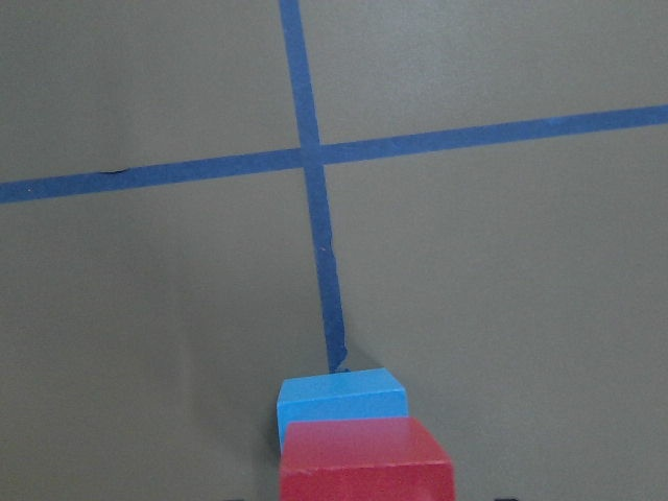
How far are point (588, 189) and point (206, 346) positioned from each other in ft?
0.678

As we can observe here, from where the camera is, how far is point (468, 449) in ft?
0.773

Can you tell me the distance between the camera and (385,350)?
237mm

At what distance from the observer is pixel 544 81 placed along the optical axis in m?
0.250

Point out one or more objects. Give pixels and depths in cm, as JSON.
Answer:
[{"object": "blue block", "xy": [341, 397], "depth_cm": 18.7}, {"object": "red block", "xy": [365, 459], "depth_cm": 14.8}]

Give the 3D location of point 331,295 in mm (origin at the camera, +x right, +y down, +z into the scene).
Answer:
(-1, 21, 237)

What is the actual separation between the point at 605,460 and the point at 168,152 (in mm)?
264

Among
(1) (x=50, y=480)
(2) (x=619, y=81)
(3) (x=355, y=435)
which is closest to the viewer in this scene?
(3) (x=355, y=435)

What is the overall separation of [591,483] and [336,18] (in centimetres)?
26.5

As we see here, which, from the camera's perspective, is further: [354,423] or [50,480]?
[50,480]

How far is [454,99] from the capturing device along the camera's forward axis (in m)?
0.247

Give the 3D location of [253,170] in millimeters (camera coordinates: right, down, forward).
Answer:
(-40, -40, 239)

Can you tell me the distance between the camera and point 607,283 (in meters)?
0.245

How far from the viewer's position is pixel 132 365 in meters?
0.230

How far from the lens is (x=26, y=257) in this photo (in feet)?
0.756

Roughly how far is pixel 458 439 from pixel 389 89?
0.581ft

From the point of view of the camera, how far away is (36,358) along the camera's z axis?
0.747ft
